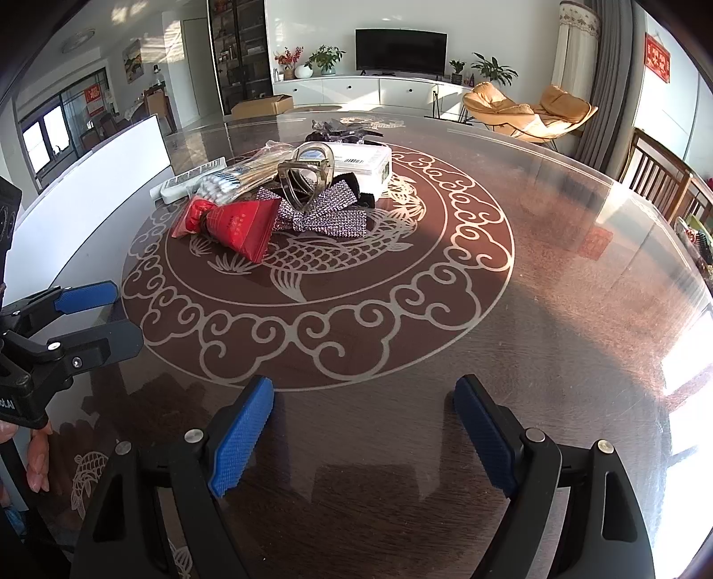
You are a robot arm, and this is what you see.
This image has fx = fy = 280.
From the lens, the spot at (336, 531) is about 8 centimeters away.
Out of the spot at (432, 445) and the spot at (508, 114), the one further from the camera is the spot at (508, 114).
The direct distance between the spot at (336, 531) and the spot at (444, 425) works out to 7 centimeters.
